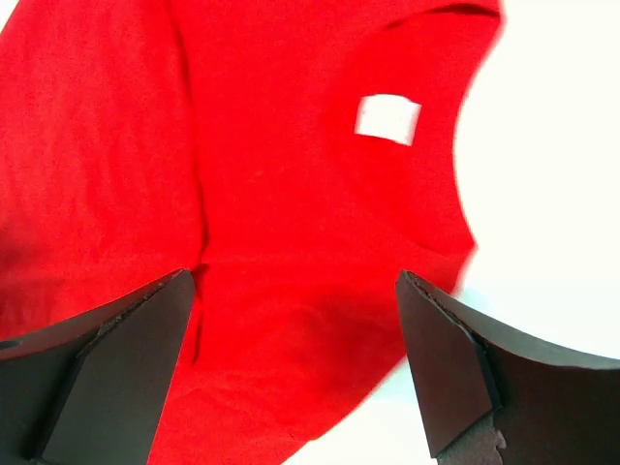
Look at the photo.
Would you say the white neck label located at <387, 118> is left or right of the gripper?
right
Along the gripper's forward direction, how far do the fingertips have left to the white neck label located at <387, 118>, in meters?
~0.121m
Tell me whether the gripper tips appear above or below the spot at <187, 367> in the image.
above
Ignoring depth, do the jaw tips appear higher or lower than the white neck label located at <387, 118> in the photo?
lower
